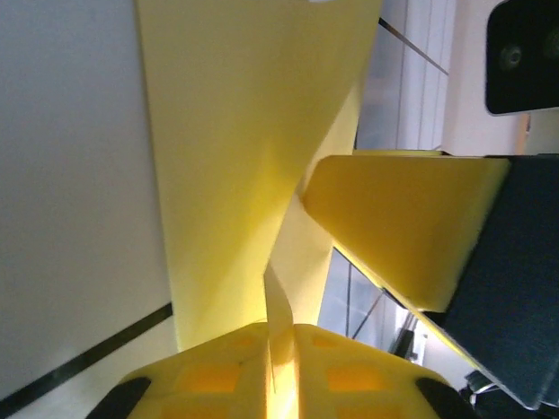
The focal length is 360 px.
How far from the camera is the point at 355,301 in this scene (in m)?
0.235

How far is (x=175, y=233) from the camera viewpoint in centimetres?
8.8

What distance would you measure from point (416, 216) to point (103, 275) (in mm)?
65

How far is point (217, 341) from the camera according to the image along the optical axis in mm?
79

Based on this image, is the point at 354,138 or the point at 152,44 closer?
the point at 152,44

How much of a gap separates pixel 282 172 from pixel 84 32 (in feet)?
0.260

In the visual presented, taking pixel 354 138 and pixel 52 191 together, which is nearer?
pixel 52 191

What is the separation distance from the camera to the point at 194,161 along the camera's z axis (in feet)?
0.297

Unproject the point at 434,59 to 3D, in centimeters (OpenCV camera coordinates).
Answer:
(17.0, -16.4, 38.9)

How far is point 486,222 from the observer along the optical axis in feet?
0.222

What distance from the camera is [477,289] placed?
7.0 centimetres

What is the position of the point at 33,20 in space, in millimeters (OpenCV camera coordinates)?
(-39, -30, 56)

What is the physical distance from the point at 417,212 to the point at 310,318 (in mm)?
95

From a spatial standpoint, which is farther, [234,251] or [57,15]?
[234,251]

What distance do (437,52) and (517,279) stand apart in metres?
0.396

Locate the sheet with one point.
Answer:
(233, 155)

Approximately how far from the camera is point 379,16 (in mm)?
206

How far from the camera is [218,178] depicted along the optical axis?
100 mm
